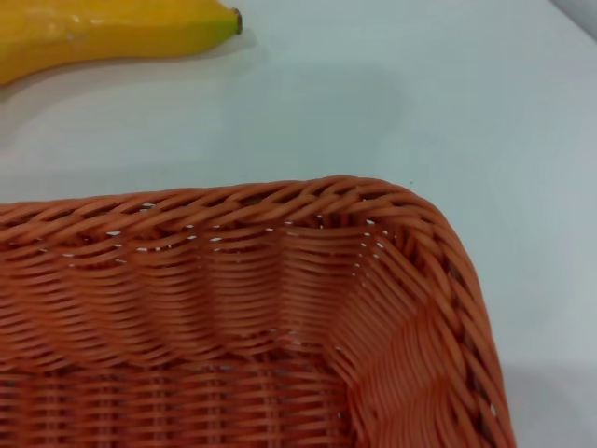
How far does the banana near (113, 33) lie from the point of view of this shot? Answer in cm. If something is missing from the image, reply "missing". 29.0 cm
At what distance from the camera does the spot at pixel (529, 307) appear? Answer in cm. 27.2 cm
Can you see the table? yes
